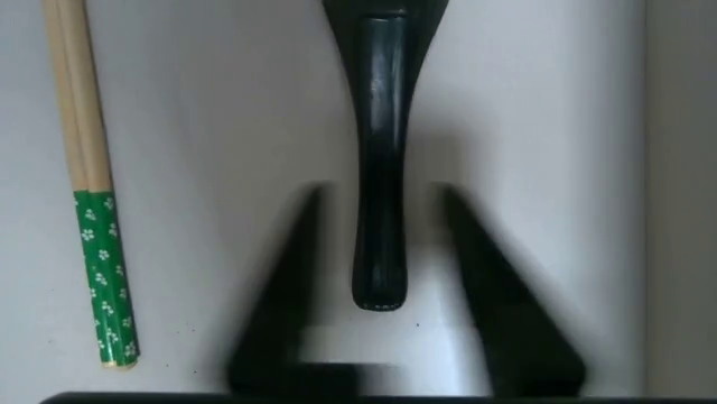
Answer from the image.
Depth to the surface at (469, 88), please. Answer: Approx. 146 mm.
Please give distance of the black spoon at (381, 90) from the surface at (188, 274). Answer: Approx. 111 mm.
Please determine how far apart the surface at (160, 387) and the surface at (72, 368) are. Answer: Approx. 41 mm.
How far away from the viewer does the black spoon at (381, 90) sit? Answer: Approx. 129 mm.
